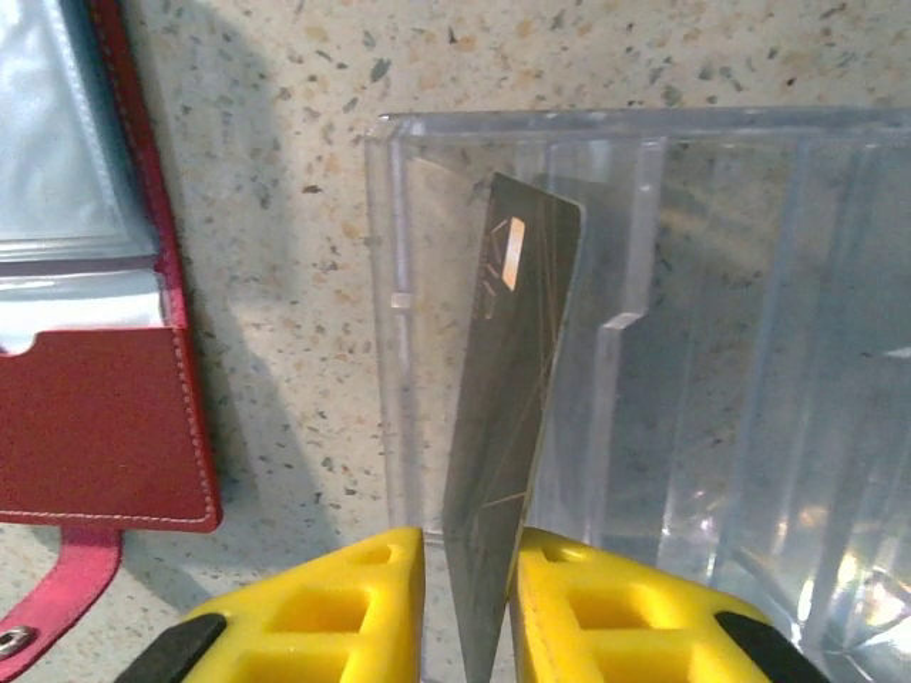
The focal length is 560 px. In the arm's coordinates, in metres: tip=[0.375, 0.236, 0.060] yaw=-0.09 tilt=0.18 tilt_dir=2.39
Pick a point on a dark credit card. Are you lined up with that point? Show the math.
Dark credit card: at (513, 411)
Spot straight below the gripper: (466, 552)
Error right in the image ≈ 0.007 m
Error up in the image ≈ 0.025 m
Image right, in the arm's axes = (cos(yaw), sin(yaw)) = (cos(-0.09), sin(-0.09)) = (0.996, -0.090)
Image up, in the arm's axes = (-sin(yaw), cos(yaw)) = (0.090, 0.996)
Move = error right × image right + error up × image up = 0.007 × (0.996, -0.090) + 0.025 × (0.090, 0.996) = (0.009, 0.024) m
Target = tip + move = (0.375, 0.236) + (0.009, 0.024) = (0.384, 0.260) m
Distance to move = √(0.009² + 0.024²) = 0.026 m
Lined up (within 0.02 m)? 0.026 ≥ 0.02, so no
